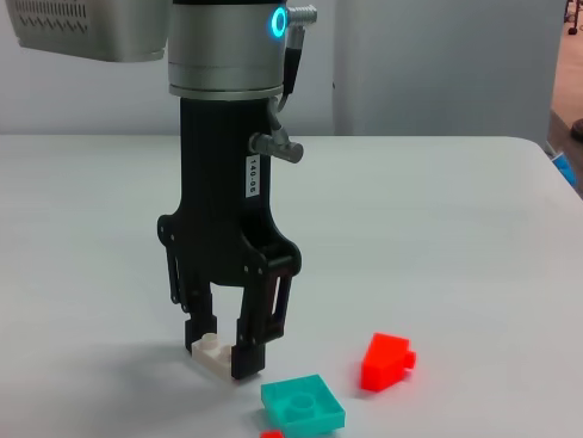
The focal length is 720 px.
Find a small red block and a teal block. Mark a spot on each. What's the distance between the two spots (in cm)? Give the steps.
Small red block: at (388, 357), depth ≈ 37.5 cm
Teal block: at (303, 409), depth ≈ 34.6 cm
Difference across the image ≈ 5.2 cm
Depth difference = 37.5 - 34.6 = 2.9 cm
Total distance = √(difference across the image² + depth difference²) = √(5.2² + 2.9²) = 6.0 cm
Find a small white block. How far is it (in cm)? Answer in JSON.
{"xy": [208, 351], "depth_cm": 39.4}
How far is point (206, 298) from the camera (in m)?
0.396
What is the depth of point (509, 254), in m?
0.504
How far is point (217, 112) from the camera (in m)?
0.318
